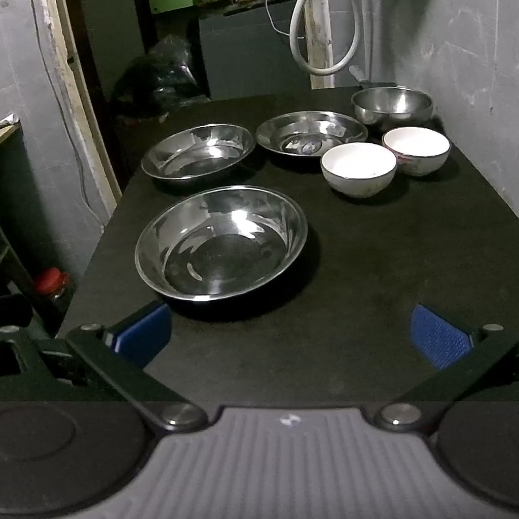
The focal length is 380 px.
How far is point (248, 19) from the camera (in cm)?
121.5
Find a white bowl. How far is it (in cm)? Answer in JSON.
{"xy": [420, 149], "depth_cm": 45.5}
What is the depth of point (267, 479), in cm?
4.0
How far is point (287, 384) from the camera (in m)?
0.248
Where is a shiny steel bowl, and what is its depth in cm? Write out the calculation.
Pixel: (189, 156)
Edges: (147, 174), (249, 132)
Size in the image = sqrt((249 - 147)**2 + (174 - 132)**2) = 110 px
Physical size ~ 15.7 cm
Distance from the camera = focal length * physical size / size in the image = 380 * 15.7 / 110 = 54.2 cm
